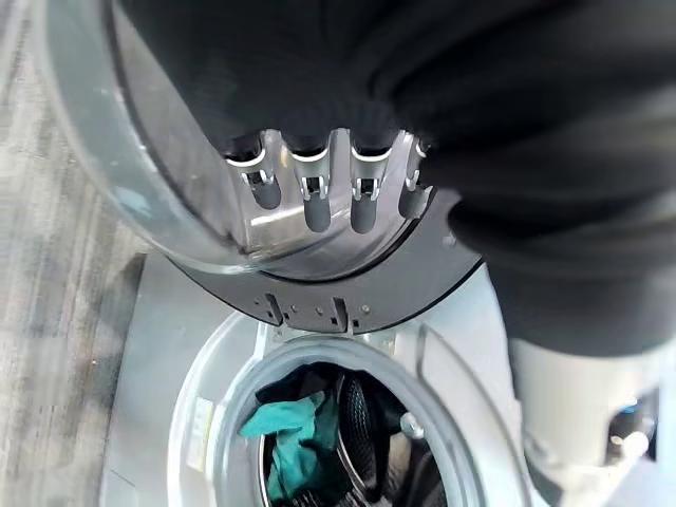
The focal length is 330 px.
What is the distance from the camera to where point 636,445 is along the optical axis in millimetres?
98

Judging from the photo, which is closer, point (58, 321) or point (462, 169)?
point (462, 169)

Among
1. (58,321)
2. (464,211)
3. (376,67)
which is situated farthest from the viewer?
(58,321)

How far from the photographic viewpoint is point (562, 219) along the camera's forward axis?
0.197 ft

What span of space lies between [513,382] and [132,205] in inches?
8.90

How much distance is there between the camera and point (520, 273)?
0.257 feet

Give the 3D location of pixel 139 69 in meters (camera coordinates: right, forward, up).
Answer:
(-0.116, 0.188, 0.115)

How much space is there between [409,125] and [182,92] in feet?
0.171

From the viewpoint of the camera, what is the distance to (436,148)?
71 mm

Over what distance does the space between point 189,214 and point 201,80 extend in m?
0.150

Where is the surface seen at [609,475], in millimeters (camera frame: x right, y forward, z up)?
(68, 85, -53)

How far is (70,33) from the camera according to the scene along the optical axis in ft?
0.589

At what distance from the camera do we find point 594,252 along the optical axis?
6.6 centimetres

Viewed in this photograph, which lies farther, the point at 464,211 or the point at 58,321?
the point at 58,321

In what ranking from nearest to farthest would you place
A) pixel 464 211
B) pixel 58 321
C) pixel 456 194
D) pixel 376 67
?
pixel 376 67, pixel 464 211, pixel 456 194, pixel 58 321

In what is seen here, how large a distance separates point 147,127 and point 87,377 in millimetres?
671

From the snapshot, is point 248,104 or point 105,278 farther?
point 105,278

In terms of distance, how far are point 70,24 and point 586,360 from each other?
0.279 m

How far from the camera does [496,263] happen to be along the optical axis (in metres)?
0.082

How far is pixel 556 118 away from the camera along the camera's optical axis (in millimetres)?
49

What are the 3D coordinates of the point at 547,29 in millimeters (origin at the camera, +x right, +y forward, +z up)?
(27, 44, 32)

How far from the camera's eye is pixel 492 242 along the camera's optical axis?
0.077 meters
